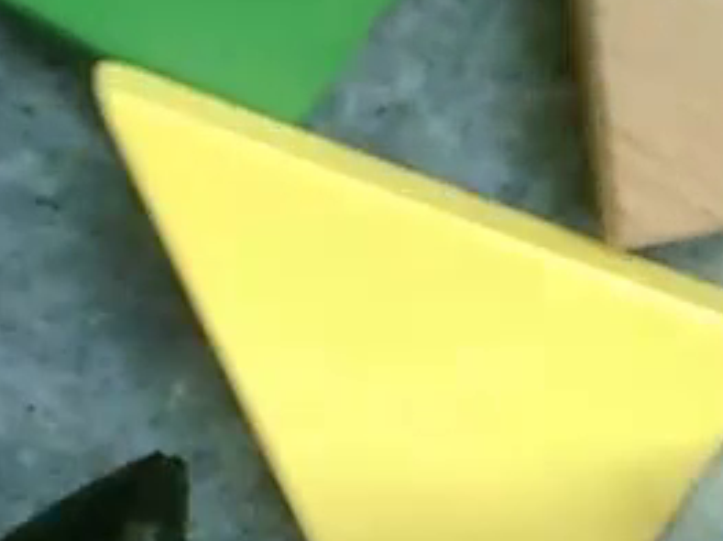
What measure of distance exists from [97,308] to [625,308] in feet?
0.165

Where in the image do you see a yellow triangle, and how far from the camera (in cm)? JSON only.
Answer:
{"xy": [457, 396], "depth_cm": 10.7}

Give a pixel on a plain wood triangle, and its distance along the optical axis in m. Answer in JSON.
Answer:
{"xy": [718, 94], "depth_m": 0.107}

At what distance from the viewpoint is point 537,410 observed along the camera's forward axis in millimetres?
109

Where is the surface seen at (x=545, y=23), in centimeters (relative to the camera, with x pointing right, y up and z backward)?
(1.6, 2.2, -11.2)

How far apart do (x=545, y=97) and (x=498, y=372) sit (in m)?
0.026

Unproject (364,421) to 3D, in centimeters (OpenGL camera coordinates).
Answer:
(0.0, -1.3, -10.7)

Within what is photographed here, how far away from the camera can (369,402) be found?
10.6 centimetres

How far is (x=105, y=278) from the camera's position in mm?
120

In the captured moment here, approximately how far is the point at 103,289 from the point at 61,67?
0.074 feet

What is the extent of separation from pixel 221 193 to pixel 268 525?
4.6cm

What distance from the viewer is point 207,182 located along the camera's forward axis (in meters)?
0.100

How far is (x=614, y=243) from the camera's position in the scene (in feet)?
0.373

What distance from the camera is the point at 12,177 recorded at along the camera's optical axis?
4.52 inches

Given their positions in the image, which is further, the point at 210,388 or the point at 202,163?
the point at 210,388

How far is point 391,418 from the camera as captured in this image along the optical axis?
0.107 m

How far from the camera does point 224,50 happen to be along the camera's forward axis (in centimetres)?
10.2

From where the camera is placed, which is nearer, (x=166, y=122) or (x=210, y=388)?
(x=166, y=122)
